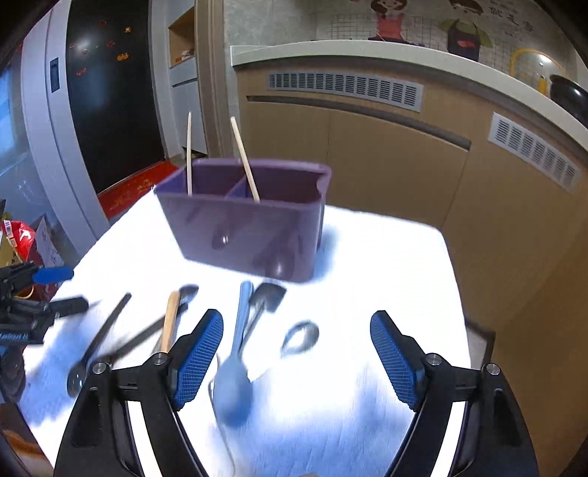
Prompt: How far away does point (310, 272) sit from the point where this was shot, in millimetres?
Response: 249 mm.

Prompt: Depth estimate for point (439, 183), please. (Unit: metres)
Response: 0.53 m.

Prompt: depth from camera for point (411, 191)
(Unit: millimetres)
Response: 613 mm.

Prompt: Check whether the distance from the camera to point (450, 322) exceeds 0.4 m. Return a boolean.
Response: False

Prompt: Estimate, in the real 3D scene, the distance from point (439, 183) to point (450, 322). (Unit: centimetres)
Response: 47 cm.

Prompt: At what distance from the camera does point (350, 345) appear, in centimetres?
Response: 20 cm.

